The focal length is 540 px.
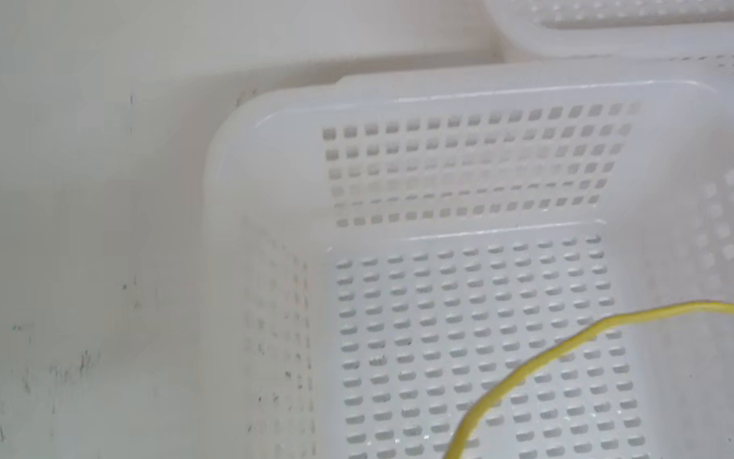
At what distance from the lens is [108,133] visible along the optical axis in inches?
14.64

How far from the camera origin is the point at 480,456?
29.1 centimetres

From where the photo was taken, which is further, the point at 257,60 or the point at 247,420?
the point at 257,60

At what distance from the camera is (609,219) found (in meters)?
0.326

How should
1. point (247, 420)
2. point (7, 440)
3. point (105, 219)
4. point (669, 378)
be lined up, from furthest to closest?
point (105, 219) > point (7, 440) > point (669, 378) > point (247, 420)

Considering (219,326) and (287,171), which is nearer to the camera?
(219,326)

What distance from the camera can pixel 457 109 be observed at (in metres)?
0.258

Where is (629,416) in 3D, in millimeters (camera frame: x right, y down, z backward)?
(152, 101, -294)

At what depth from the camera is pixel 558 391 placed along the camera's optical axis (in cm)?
30.0

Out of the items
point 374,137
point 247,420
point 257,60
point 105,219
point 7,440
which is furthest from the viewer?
point 257,60

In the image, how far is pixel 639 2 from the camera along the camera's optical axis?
386 mm

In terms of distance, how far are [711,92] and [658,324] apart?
0.124 meters

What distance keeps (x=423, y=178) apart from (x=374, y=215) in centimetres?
3.9

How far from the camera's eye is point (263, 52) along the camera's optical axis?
0.389 metres

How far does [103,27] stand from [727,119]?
39.9cm

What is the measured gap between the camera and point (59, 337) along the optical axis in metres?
0.327

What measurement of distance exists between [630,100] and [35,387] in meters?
0.353

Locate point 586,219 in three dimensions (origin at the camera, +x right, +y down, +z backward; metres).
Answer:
(0.140, -0.006, -0.330)

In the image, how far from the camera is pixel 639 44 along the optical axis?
258mm

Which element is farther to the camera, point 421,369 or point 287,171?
point 421,369

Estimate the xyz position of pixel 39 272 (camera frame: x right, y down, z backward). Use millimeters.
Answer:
(-195, 25, -341)

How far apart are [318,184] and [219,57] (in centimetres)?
15.5

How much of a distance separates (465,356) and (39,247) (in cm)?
26.6
